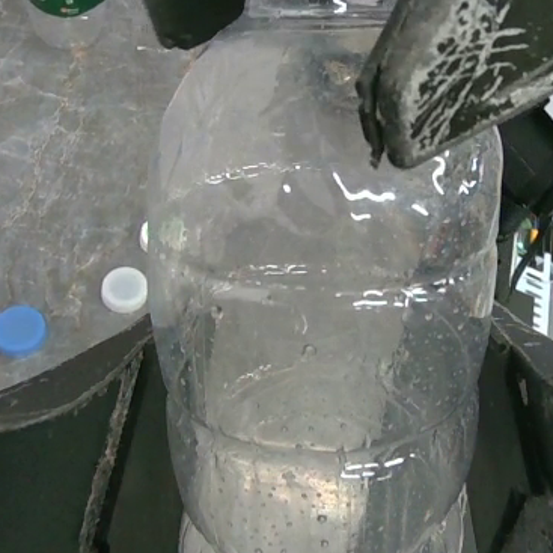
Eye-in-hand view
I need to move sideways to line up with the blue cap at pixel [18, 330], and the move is 20.8 centimetres to the left.
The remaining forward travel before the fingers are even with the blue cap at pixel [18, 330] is 10.9 centimetres.
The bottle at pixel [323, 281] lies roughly 7.1 centimetres from the fingertips.
